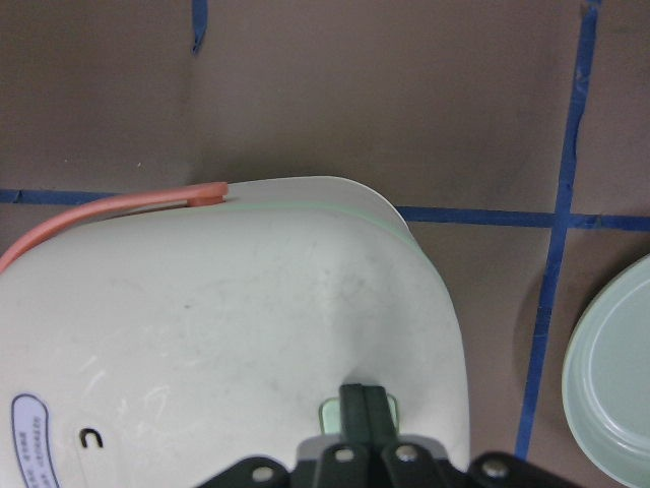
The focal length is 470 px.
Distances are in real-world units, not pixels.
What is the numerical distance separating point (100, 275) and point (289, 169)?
0.18m

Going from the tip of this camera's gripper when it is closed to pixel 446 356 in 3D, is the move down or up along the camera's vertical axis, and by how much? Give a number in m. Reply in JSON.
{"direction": "up", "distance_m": 0.020}

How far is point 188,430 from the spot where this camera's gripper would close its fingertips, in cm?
6.1

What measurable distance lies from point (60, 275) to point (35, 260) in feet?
0.04

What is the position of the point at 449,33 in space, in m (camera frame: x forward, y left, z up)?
(0.293, -0.074, 0.130)

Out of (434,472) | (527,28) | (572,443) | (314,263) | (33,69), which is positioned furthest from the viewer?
(572,443)

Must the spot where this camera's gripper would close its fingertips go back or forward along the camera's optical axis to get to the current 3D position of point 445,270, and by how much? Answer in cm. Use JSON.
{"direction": "forward", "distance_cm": 17.1}

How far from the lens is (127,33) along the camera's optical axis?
30.5 cm

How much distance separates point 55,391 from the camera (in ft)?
0.54

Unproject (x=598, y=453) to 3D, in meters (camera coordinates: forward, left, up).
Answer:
(0.337, -0.193, -0.154)

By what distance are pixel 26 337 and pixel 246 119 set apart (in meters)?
0.20

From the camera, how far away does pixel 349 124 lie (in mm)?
311

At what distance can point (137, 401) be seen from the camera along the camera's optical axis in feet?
0.53

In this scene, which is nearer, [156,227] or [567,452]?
[156,227]

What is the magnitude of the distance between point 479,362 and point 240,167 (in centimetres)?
22.3

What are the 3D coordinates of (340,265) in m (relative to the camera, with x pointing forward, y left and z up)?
(0.152, -0.003, -0.008)

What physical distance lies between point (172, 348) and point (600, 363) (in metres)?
0.30

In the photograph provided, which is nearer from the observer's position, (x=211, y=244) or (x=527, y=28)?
(x=211, y=244)

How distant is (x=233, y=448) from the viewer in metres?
0.16

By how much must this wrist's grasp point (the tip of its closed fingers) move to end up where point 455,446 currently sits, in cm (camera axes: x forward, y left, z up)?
(0.6, -3.3, -1.3)

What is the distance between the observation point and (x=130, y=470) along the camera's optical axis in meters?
0.17

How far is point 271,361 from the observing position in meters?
0.16

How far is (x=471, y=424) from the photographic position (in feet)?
1.18

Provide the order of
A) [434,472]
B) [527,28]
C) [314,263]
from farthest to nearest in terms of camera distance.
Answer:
[527,28]
[314,263]
[434,472]

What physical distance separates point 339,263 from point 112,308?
3.09 inches

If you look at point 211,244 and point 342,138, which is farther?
point 342,138

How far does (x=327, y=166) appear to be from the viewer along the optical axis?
318 mm
